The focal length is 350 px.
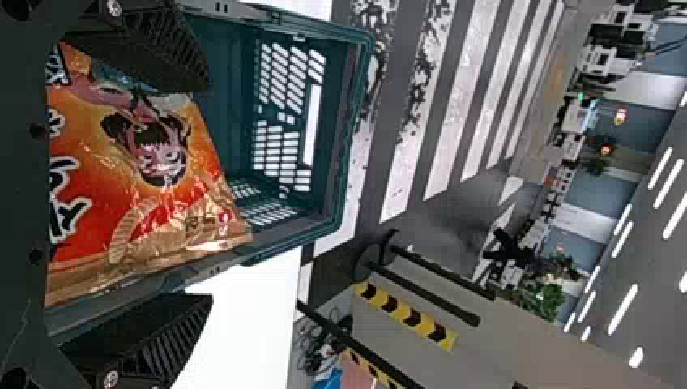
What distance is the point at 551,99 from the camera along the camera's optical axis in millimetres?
6082

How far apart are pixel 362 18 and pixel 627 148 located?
12.932 metres

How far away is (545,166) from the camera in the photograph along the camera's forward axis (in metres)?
5.715

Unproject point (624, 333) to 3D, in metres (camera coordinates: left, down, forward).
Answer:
(-4.963, 2.483, 6.150)

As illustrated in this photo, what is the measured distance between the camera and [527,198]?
9.296 meters

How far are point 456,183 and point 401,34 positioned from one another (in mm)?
2201

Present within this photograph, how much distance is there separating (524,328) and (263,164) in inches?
107.26

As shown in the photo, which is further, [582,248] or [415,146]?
[582,248]

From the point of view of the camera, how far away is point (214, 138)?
40.8 cm

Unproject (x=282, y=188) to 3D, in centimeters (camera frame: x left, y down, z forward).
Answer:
(7.4, -0.5, 42.9)

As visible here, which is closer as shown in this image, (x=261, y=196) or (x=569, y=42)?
(x=261, y=196)

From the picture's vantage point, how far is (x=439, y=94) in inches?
105.67

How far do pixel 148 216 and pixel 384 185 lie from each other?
7.530 feet

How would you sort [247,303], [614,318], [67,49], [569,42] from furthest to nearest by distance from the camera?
[614,318]
[569,42]
[247,303]
[67,49]

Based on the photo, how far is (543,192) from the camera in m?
11.782

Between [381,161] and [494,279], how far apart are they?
7.256 meters

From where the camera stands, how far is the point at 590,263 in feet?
38.944

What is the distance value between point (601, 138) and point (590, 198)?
2178 millimetres

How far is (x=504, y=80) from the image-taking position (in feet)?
12.785

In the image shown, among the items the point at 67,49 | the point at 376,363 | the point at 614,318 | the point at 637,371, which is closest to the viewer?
the point at 67,49

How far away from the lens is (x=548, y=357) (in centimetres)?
229.7

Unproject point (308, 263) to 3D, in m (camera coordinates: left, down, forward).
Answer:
(0.206, 0.416, 2.071)

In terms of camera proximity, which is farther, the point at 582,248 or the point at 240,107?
the point at 582,248
